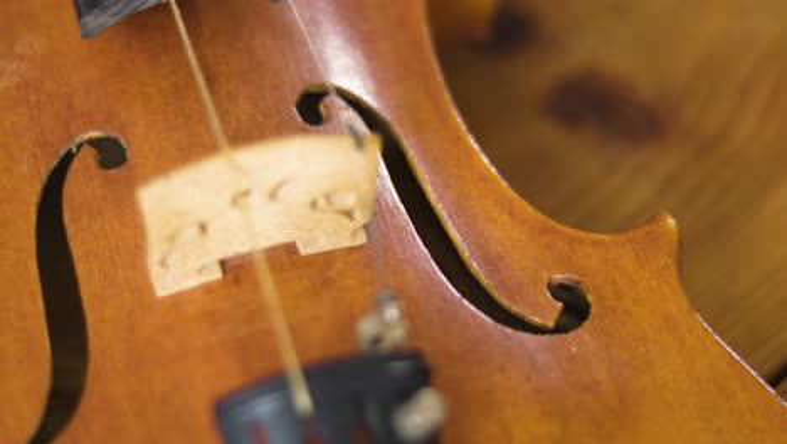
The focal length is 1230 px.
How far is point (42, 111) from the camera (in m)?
0.25
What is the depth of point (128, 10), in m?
0.25
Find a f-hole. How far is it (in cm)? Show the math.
Pixel: (441, 239)
Edges: (306, 91), (559, 333)
Size in the image = √((559 - 306)² + (333 - 91)²) = 350 px
True size ≈ 6.6 cm
Depth = focal length · true size / size in the image = 1230 · 6.6 / 350 = 23.2 cm
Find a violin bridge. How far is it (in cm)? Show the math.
Pixel: (258, 206)
Edges: (147, 239), (375, 169)
Size in the image = √((375 - 147)² + (239 - 169)²) = 239 px
True size ≈ 4.1 cm
Depth = focal length · true size / size in the image = 1230 · 4.1 / 239 = 21.1 cm
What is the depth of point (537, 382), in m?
0.21
